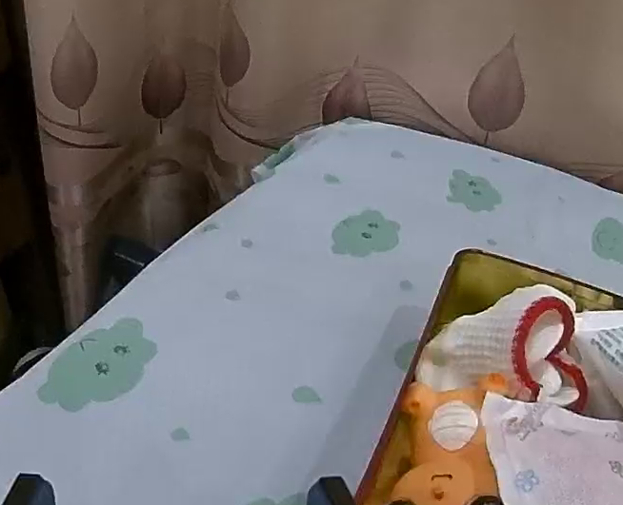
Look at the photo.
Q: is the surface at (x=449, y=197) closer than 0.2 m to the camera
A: No
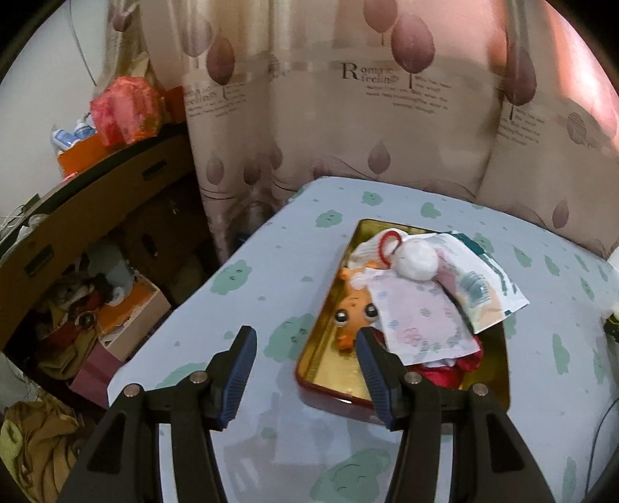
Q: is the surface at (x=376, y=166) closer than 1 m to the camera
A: Yes
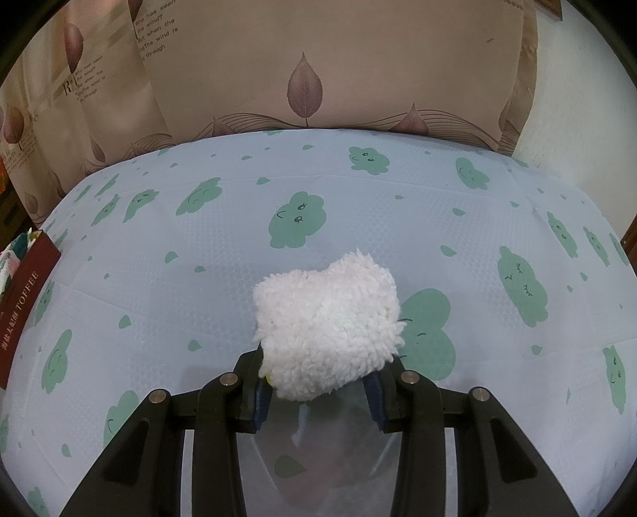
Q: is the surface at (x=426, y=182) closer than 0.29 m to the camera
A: Yes
